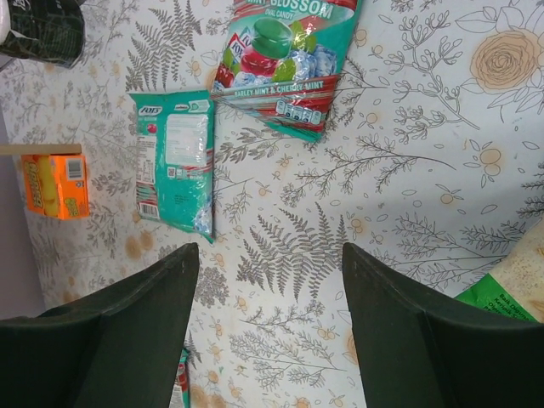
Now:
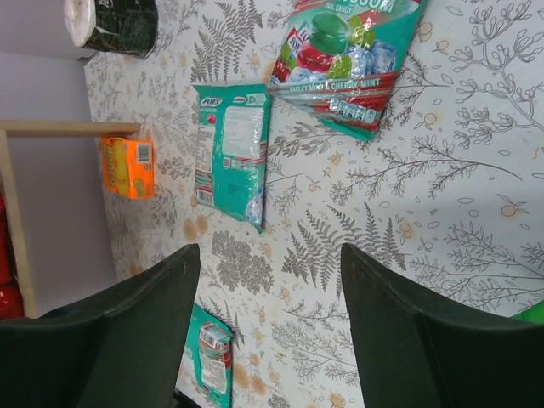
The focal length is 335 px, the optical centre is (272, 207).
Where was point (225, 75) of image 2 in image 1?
[164, 83]
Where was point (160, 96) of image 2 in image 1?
[91, 107]
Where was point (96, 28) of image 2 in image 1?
[11, 32]
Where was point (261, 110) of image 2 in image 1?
[205, 116]
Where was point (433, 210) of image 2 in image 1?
[381, 204]
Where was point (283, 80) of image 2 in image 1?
[227, 85]
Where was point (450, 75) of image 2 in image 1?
[387, 77]
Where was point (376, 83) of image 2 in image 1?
[319, 86]
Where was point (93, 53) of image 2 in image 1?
[7, 62]
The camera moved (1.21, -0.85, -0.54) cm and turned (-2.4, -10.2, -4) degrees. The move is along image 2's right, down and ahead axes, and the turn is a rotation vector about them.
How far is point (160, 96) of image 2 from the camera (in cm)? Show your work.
Same point in image 1: (91, 107)
Lens distortion: small
Without the rotation = (91, 107) rotated by (2.4, 10.2, 4) degrees = (167, 90)
Parallax in x = 167 − 160 = 7 px, too small to triangulate
Depth ≈ 55.0 cm
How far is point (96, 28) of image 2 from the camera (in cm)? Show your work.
Same point in image 1: (11, 32)
Lens distortion: small
Without the rotation = (11, 32) rotated by (2.4, 10.2, 4) degrees = (103, 19)
Parallax in y = 19 − 28 = -9 px, too small to triangulate
Depth ≈ 46.6 cm
